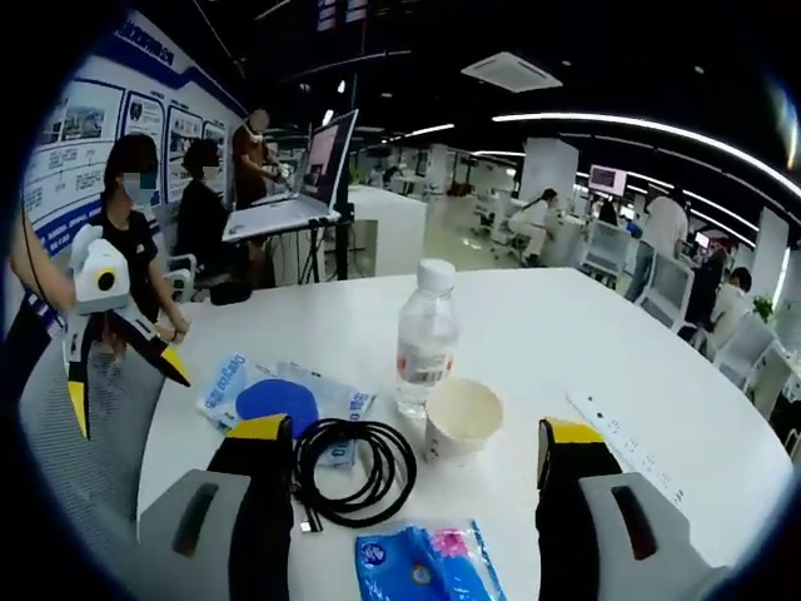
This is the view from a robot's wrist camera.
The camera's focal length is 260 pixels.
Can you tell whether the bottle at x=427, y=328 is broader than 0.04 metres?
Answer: Yes.
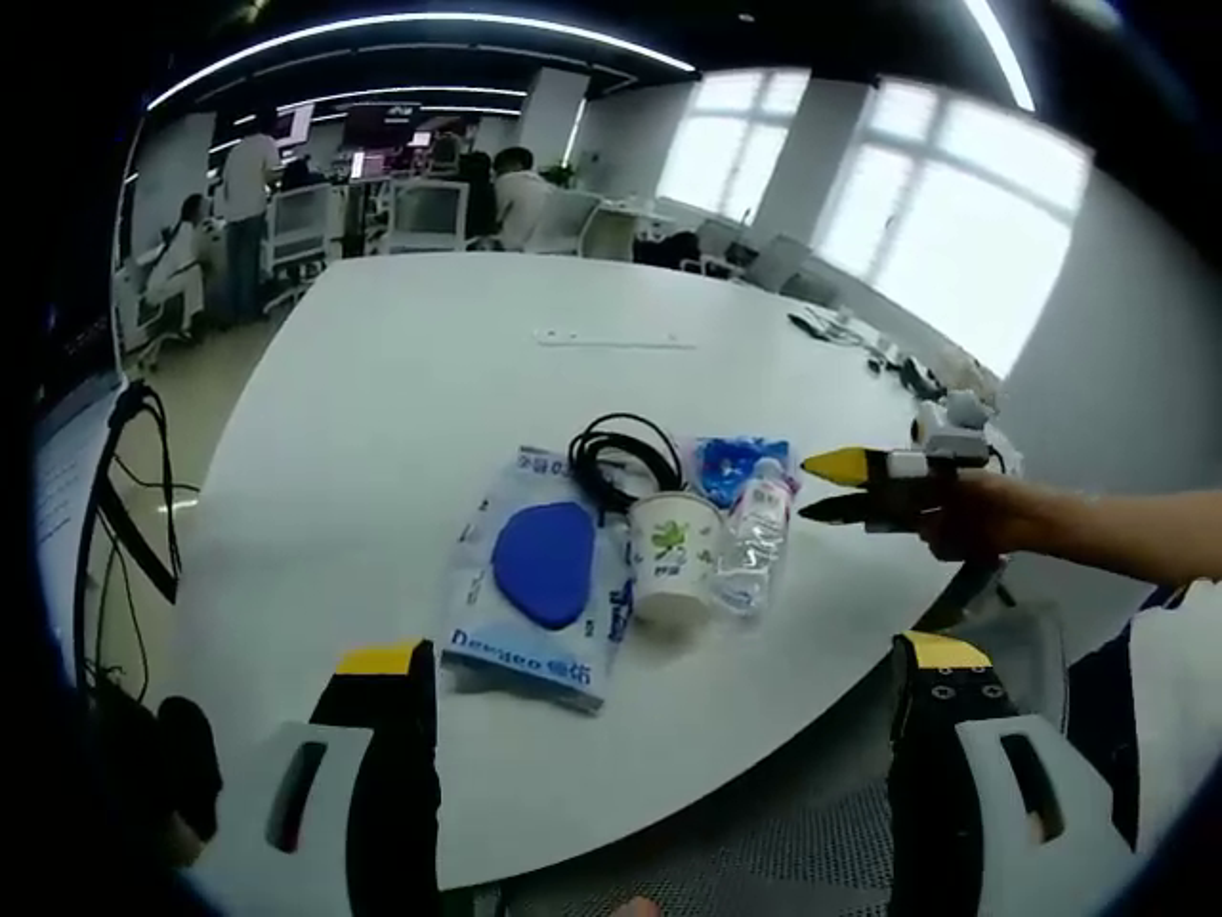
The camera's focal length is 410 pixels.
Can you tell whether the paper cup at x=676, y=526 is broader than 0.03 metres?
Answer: Yes.
